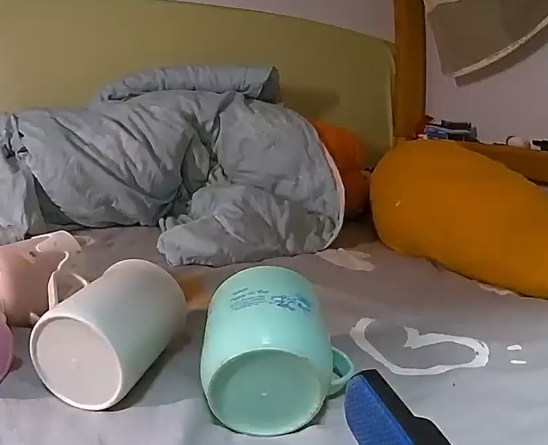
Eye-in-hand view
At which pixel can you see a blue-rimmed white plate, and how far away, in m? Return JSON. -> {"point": null, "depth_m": null}
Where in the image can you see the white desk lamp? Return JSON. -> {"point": null}
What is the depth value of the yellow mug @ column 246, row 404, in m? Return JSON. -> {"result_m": null}
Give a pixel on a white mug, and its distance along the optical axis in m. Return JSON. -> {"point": [107, 337], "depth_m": 0.232}
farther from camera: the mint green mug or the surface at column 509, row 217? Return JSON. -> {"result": "surface at column 509, row 217"}
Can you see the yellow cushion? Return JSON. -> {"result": true}
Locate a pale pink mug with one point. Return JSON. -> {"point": [21, 278]}
